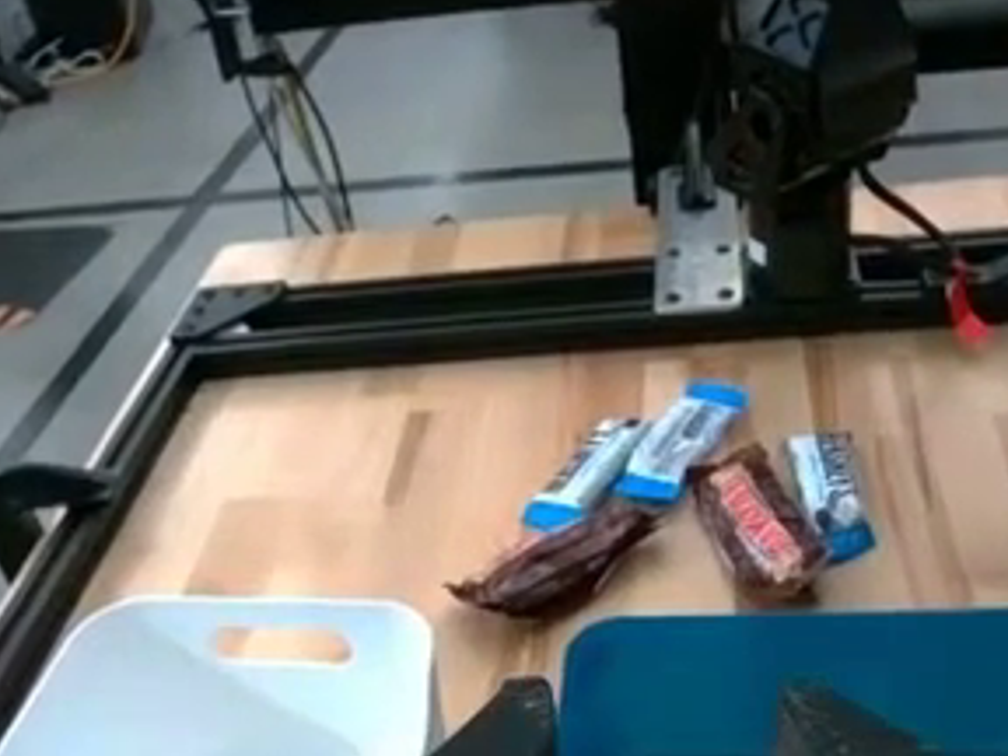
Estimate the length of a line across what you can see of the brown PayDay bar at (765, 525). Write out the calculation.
Actual span ≈ 4.1 cm
Edges: (718, 551), (798, 507)
Span in the image = sqrt((798 - 718)^2 + (551 - 507)^2) = 91 px
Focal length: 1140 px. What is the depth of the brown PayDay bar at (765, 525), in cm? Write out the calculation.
Distance from the camera = focal length * actual span / span in the image = 1140 * 4.1 / 91 = 51.4 cm
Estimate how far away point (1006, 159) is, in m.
2.551
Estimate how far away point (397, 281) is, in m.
0.718
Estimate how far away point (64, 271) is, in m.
2.904
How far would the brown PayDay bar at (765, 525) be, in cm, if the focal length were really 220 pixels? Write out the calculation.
Distance from the camera = focal length * actual span / span in the image = 220 * 4.1 / 91 = 9.9 cm
